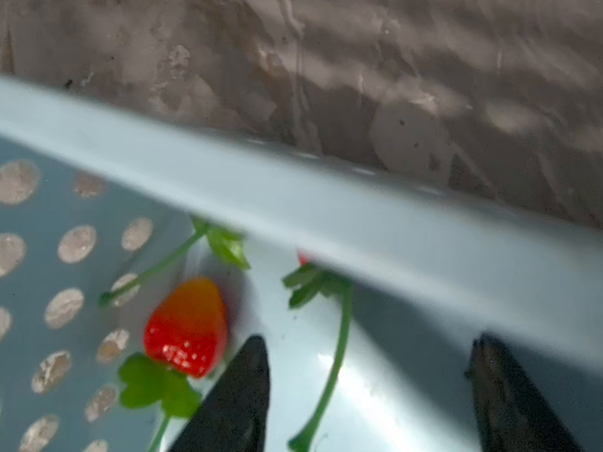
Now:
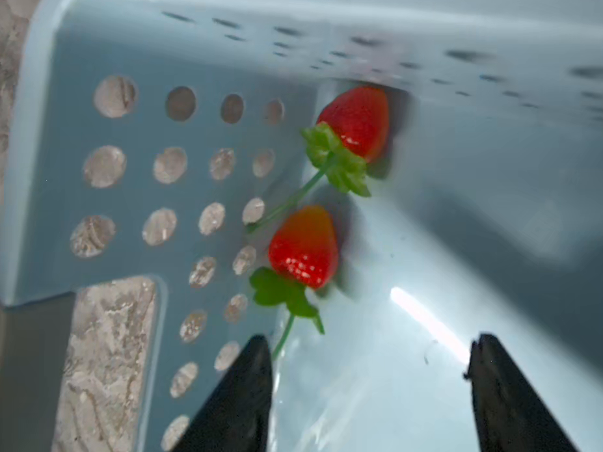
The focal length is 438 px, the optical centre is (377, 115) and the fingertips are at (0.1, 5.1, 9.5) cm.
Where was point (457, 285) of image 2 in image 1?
[355, 367]
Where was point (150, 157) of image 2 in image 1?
out of view
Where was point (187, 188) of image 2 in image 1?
[26, 278]
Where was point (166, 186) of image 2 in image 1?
out of view
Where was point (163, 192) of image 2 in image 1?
out of view
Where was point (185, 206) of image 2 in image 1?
[22, 300]
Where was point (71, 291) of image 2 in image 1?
out of view
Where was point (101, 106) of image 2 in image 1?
out of view
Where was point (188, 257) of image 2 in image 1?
[29, 359]
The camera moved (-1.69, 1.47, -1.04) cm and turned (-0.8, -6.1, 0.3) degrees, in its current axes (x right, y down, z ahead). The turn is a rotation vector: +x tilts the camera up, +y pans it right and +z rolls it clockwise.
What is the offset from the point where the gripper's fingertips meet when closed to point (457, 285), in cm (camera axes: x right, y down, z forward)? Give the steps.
Match in image 1: (355, 367)
Lens distortion: small
Without the rotation = (355, 367) rotated by (0.8, 6.1, -0.3) degrees = (403, 359)
Disparity in y = 359 - 285 = 74 px
Pixels from centre = 359 - 115 = 244 px
Depth = (focal length * move down - pixels from centre * move ahead) / disparity = (438 * 1.47 - 244 * (-1.04)) / 74 = (643.86 - (-253.76)) / 74 = 897.62 / 74 = 12.1 cm
Right of the camera: about 2.2 cm
Down from the camera: about 4.4 cm
From the fingertips = (right, down, depth) - fingertips = (2.2, 4.4, 12.1) - (0.1, 5.1, 9.5) = (2.1, -0.7, 2.6) cm
Between the fingers? no
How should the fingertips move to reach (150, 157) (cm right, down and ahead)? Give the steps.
Match in image 1: out of view, so can't triangulate
Depth by eye: about 10.8 cm
Right of the camera = (x - centre x) * depth / focal length = (150 - 377) * 10.8 / 438 = -5.6 cm
Down from the camera = (y - centre y) * depth / focal length = (157 - 115) * 10.8 / 438 = 1.0 cm
From the fingertips = (right, down, depth) - fingertips = (-5.6, 1.0, 10.8) - (0.1, 5.1, 9.5) = (-5.7, -4.1, 1.3) cm
Between the fingers? no
